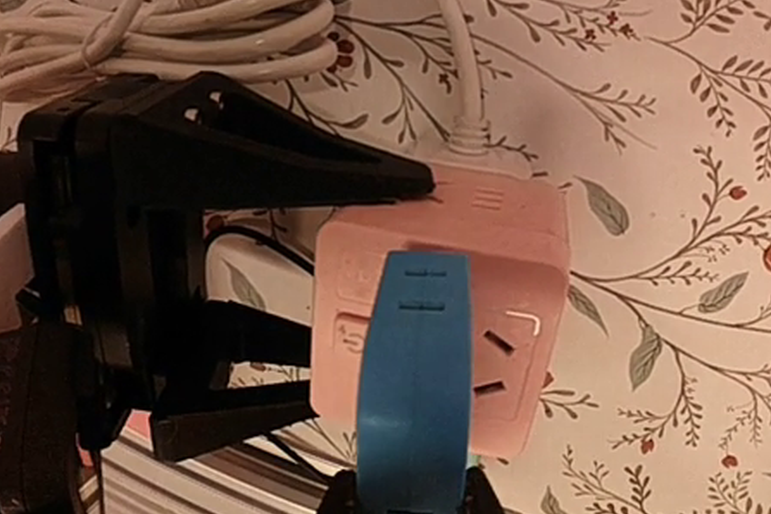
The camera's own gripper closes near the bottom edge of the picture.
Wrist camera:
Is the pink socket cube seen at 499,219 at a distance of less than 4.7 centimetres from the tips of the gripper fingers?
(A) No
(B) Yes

(A) No

